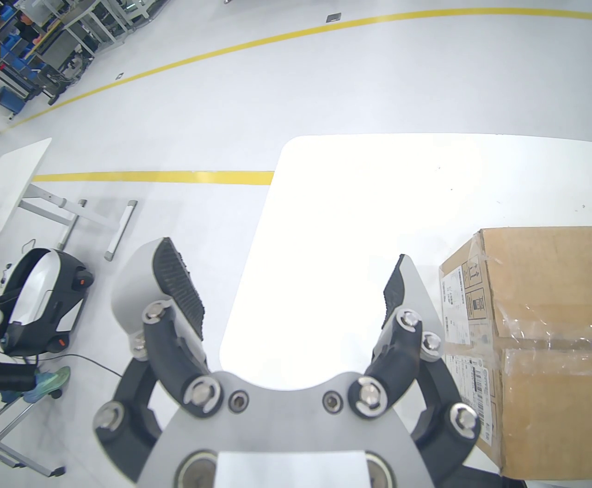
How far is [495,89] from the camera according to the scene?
3.671ft

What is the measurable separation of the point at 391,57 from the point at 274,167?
110.4cm

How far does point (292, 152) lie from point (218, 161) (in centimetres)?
116.1

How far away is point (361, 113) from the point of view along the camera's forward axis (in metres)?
1.325

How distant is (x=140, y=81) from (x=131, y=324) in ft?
11.029

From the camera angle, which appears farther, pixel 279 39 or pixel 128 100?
pixel 128 100

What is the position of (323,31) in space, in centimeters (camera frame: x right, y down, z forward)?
(28.9, -175.3, 169.6)

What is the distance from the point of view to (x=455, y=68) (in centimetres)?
123.8

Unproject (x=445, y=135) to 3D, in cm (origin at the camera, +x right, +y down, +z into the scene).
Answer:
(34.2, -24.4, 46.3)

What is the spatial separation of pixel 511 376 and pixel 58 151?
12.684ft

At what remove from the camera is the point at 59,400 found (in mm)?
1248

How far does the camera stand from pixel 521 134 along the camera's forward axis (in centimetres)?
99.5

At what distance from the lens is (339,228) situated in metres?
0.465

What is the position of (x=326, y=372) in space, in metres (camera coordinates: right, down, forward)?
(0.067, 0.220, 0.382)

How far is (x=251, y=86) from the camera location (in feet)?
5.657

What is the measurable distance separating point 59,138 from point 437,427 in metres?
4.043

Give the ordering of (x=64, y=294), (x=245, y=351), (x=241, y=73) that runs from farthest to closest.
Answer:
(x=241, y=73) → (x=64, y=294) → (x=245, y=351)

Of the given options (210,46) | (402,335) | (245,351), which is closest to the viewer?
(402,335)

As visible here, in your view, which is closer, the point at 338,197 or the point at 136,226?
the point at 338,197

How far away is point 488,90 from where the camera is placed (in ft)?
3.710

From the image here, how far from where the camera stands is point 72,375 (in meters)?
1.287

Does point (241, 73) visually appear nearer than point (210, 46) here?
Yes

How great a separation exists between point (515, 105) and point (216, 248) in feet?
6.006
